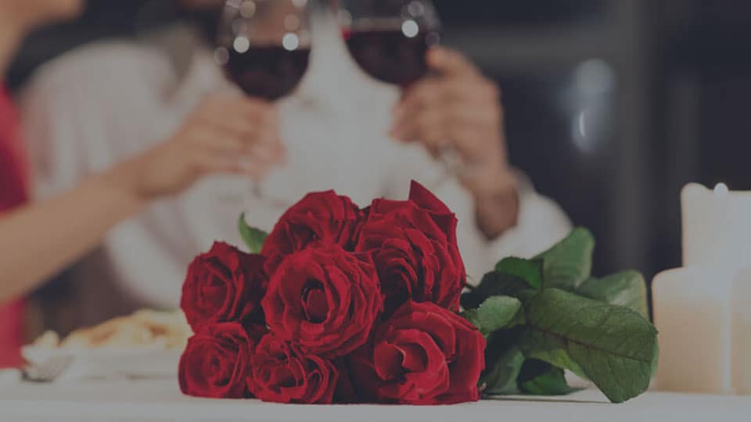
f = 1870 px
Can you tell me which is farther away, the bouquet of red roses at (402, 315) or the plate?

the plate

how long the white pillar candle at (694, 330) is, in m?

0.10 m

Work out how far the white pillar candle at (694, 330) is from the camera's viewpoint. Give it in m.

1.46 m

